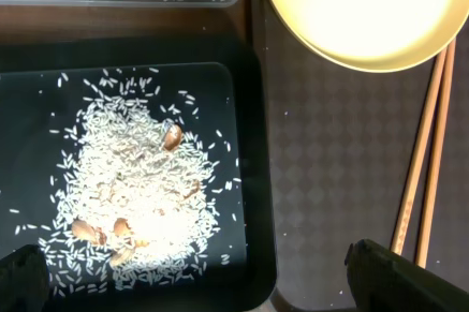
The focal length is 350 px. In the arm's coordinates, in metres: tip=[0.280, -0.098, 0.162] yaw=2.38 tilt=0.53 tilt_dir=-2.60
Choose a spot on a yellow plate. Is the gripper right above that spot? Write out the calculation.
Yellow plate: at (371, 1)
Where the gripper would land: (159, 194)
Error right in the image ≈ 0.174 m
Error up in the image ≈ 0.158 m
Image right, in the arm's axes = (cos(yaw), sin(yaw)) = (cos(2.38), sin(2.38)) = (-0.724, 0.690)
Image up, in the arm's axes = (-sin(yaw), cos(yaw)) = (-0.690, -0.724)
Move = error right · image right + error up · image up = 0.174 · (-0.724, 0.690) + 0.158 · (-0.690, -0.724) = (-0.235, 0.006) m
Goal = tip + move = (0.280, -0.098) + (-0.235, 0.006) = (0.045, -0.092) m
Distance to move = √((-0.235)² + 0.006²) = 0.235 m
Lined up (within 0.02 m)? 0.235 ≥ 0.02, so no
